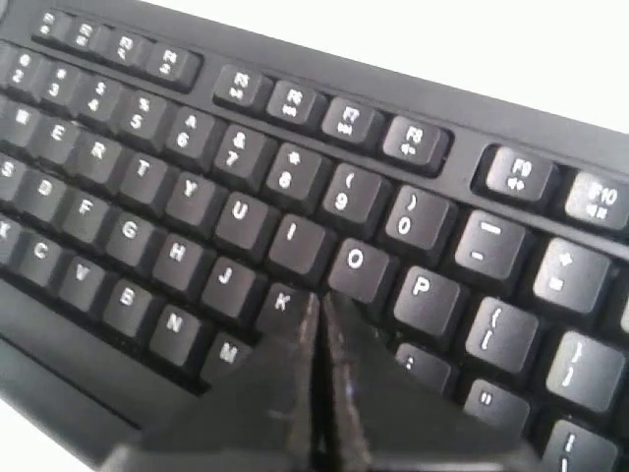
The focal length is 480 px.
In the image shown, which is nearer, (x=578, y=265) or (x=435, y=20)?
(x=578, y=265)

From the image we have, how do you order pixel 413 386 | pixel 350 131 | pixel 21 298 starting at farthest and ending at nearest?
pixel 21 298 > pixel 350 131 > pixel 413 386

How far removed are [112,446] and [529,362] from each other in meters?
0.12

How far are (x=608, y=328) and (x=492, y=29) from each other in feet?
0.32

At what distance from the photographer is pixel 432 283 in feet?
0.41

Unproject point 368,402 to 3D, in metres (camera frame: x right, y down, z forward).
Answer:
(0.007, 0.026, 0.068)

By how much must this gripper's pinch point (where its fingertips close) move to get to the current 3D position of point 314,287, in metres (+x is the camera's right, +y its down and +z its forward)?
(-0.001, -0.014, 0.016)

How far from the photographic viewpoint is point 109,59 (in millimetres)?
170

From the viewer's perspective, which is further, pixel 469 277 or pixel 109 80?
pixel 109 80

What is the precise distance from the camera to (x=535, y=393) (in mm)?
115

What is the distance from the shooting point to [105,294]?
15.4 centimetres

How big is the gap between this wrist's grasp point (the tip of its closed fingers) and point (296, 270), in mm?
25

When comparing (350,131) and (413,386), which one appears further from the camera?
(350,131)

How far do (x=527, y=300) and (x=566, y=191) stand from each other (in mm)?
29

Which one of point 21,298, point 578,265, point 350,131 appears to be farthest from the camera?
point 21,298

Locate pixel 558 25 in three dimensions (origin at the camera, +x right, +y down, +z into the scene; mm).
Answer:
(76, -60, 153)

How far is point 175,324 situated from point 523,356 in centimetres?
9.5

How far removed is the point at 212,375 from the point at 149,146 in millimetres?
76

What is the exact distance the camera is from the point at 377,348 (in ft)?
0.29

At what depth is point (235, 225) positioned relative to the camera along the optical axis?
0.474 feet

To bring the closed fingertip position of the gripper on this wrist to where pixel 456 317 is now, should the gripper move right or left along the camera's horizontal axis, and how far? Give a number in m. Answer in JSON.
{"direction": "right", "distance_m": 0.034}

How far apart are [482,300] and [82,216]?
0.415 ft

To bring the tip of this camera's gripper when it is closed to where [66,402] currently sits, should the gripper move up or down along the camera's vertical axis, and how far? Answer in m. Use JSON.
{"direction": "down", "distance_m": 0.025}

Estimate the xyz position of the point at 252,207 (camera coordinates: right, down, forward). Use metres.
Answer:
(-0.019, -0.003, 0.144)

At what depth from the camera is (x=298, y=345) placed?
0.288 feet

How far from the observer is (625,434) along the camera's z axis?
0.11 metres

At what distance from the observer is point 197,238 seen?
5.95 inches
